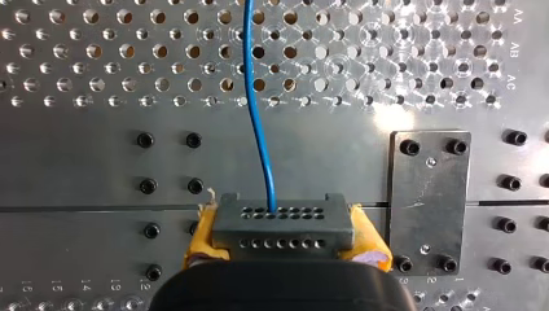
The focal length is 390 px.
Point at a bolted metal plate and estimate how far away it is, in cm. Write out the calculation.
Pixel: (429, 175)
Opposite edges: (427, 273), (431, 132)
Span in pixels = sqrt((431 - 427)^2 + (273 - 132)^2) = 141 px
Physical span ≈ 9.8 cm
Depth = focal length * physical span / span in pixels = 390 * 9.8 / 141 = 27.1 cm
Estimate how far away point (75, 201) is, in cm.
25.7
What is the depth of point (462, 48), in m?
0.247
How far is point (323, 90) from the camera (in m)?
0.249
